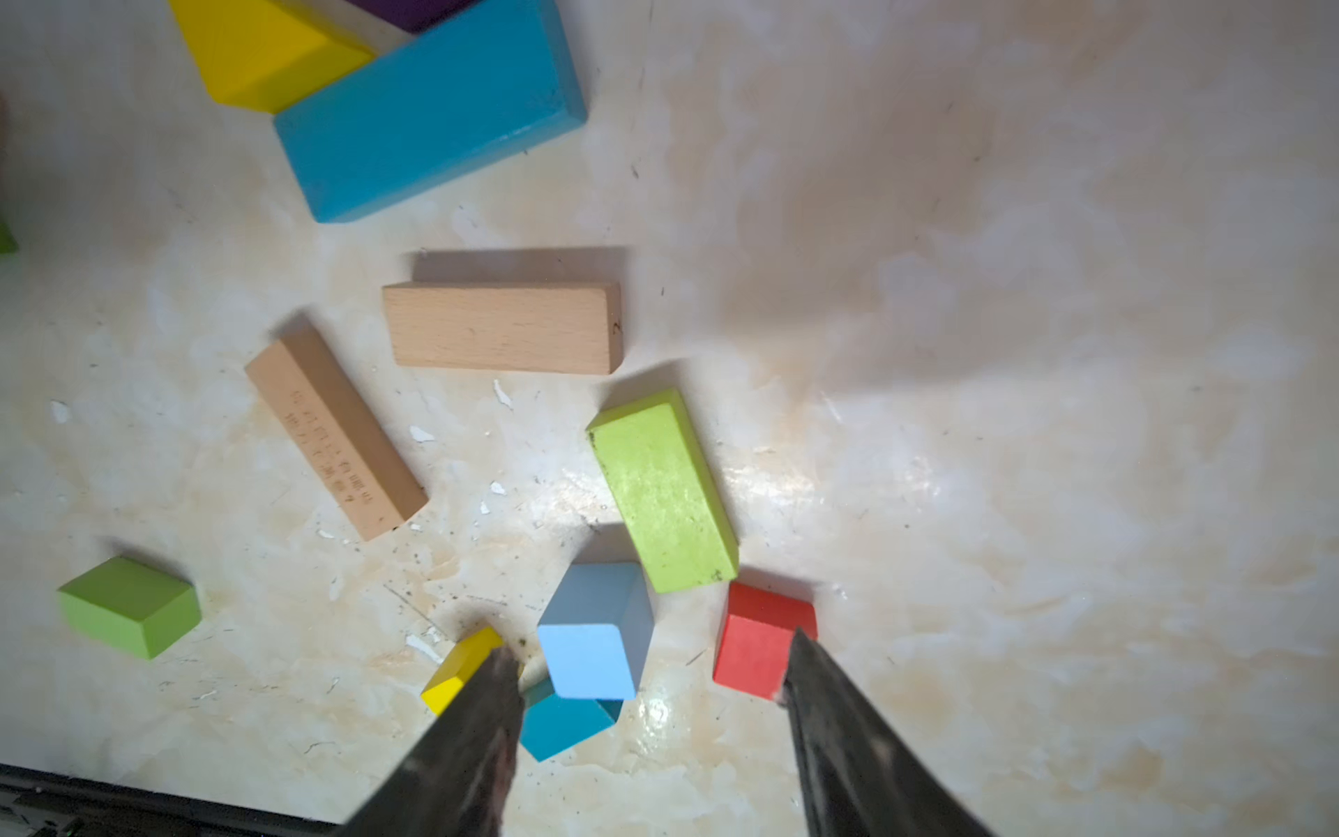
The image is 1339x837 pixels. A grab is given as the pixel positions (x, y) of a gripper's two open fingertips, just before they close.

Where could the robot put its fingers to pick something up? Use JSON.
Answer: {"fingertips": [[603, 505], [742, 465]]}

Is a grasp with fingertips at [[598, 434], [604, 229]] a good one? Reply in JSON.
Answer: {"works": false, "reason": "blocked"}

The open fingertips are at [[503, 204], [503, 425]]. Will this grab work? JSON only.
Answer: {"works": true}

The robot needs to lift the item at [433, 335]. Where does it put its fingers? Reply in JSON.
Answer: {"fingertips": [[502, 246], [519, 396]]}

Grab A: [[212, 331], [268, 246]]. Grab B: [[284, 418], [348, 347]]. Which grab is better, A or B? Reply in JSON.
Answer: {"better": "B", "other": "misses"}

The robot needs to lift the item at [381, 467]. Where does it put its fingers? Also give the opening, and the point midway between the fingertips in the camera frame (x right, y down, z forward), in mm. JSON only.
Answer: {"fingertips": [[296, 469], [397, 377]], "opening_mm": 72, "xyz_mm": [-124, 7, 186]}

